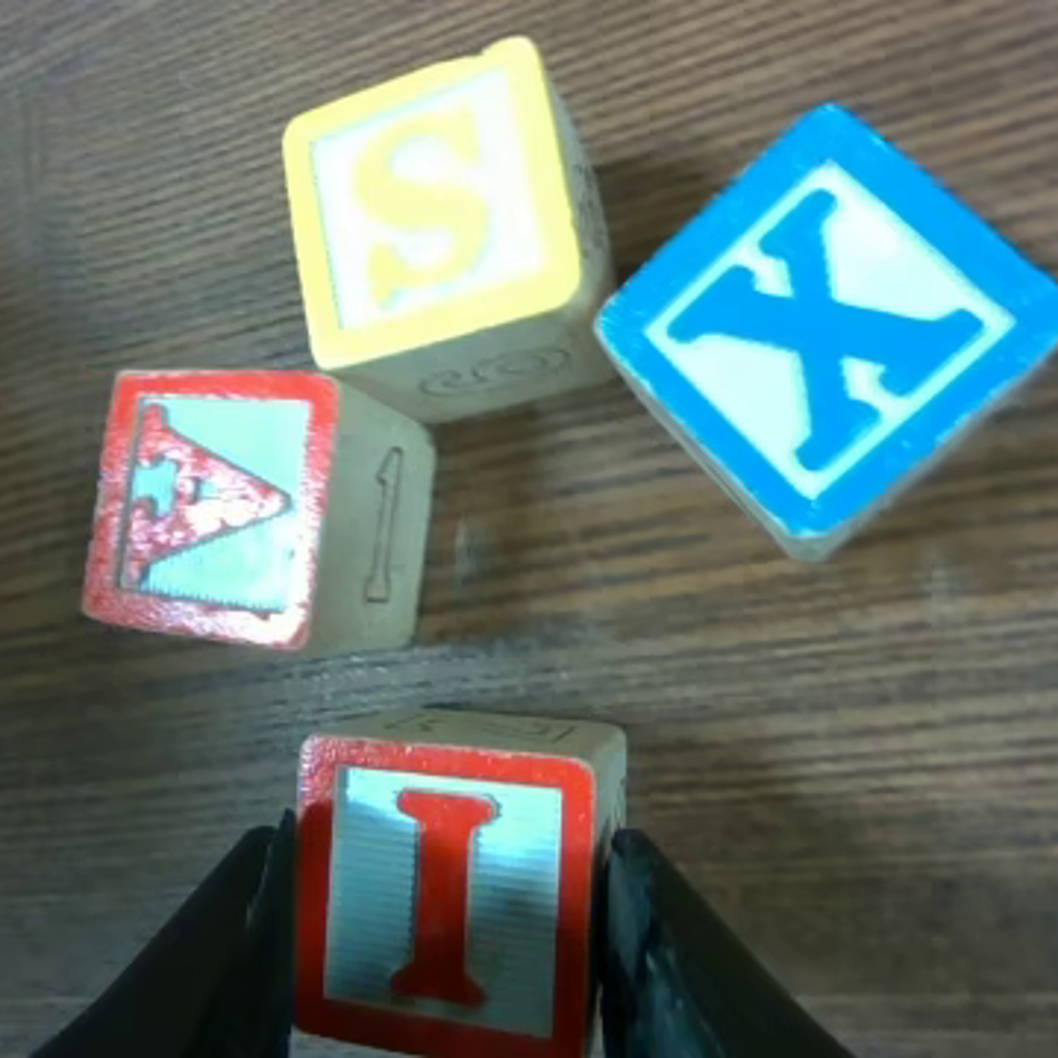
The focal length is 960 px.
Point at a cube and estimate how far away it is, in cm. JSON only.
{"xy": [836, 318], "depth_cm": 8.4}
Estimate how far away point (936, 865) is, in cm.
10.3
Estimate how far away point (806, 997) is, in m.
0.106
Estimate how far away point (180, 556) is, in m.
0.105
